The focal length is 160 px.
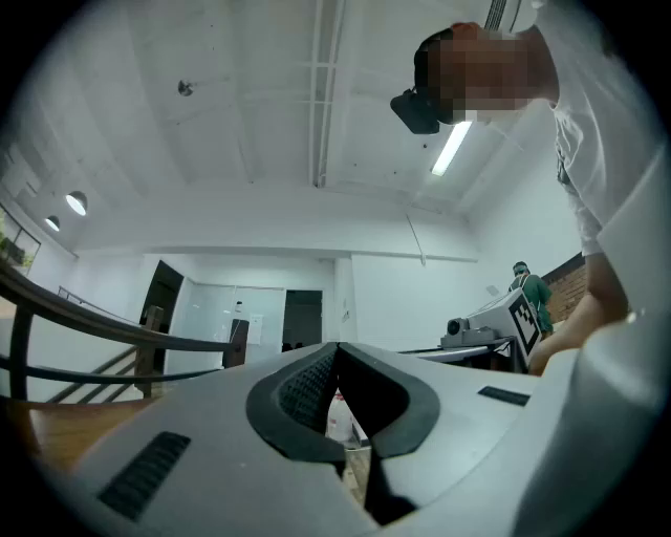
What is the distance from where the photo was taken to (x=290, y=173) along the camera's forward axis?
2723mm

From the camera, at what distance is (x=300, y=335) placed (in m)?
4.853

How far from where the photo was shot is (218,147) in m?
2.003

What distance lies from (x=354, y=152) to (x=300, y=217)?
4.847 ft

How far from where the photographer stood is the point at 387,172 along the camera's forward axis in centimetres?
268.8

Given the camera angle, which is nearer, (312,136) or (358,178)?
(312,136)

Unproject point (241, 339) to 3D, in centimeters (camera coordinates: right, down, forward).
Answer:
(-108.7, 82.1, 156.0)

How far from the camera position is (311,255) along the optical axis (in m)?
2.326

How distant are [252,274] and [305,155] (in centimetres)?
329.0

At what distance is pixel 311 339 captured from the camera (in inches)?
190.58

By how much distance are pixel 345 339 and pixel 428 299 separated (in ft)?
4.684

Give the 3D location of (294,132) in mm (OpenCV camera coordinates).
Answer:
(-688, -2166, 2046)

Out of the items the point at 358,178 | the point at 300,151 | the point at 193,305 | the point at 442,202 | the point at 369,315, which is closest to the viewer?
the point at 369,315

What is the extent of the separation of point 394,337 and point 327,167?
282.1 cm

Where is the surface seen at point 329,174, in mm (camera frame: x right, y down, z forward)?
(-129, -1654, 2582)

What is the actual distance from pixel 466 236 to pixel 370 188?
233.1 centimetres

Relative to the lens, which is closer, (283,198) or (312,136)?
(312,136)

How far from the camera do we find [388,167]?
2589 millimetres

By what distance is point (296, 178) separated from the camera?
2.834 meters

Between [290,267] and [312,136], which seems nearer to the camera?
[312,136]

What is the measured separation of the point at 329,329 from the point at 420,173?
4.040m

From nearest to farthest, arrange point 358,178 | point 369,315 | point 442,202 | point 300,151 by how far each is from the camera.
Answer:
point 369,315 < point 300,151 < point 358,178 < point 442,202

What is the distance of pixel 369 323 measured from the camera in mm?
1880
